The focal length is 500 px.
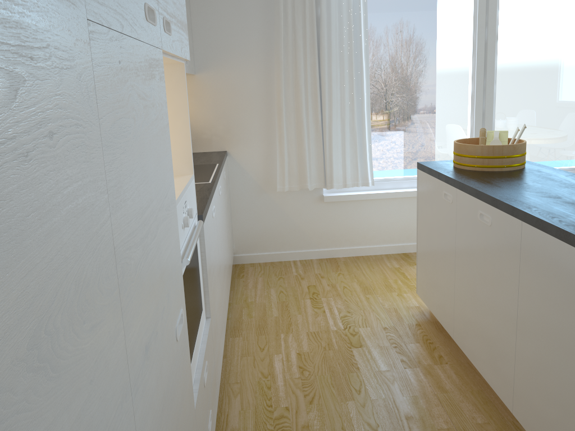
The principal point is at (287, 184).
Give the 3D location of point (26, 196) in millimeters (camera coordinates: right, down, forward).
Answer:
(-254, 12, 482)

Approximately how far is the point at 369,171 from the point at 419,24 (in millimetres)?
1229

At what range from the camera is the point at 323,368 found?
257cm

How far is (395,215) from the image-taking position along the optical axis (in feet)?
13.6

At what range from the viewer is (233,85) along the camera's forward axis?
3.85 metres

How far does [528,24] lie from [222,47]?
2471mm

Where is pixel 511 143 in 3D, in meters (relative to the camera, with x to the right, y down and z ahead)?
(1.25, -0.23, 2.78)

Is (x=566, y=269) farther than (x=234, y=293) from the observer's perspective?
No

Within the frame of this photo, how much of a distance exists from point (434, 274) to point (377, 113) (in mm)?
1666

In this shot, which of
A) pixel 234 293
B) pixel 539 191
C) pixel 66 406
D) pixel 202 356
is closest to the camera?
pixel 66 406

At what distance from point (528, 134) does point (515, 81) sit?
465 millimetres

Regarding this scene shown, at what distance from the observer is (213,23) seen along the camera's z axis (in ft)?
12.3

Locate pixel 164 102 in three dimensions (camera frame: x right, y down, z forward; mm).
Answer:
(-315, -209, 1277)

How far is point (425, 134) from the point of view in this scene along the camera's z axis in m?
4.13

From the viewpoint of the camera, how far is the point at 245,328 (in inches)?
119

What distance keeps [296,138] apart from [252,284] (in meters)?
1.17

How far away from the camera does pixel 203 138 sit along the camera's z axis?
3916mm

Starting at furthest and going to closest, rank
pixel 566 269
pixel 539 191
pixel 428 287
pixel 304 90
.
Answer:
pixel 304 90, pixel 428 287, pixel 539 191, pixel 566 269

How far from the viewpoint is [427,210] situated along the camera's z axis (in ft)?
9.44

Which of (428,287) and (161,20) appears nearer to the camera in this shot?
(161,20)

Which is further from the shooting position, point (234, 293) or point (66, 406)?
point (234, 293)

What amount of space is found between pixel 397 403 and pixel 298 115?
2244mm

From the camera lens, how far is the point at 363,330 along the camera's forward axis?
9.65 ft
